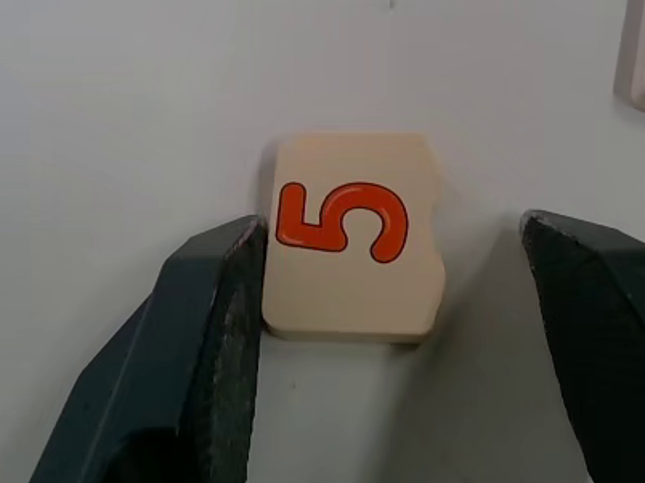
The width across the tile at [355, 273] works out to 1.0 in.
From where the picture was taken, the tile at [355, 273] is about 3.8 in away.
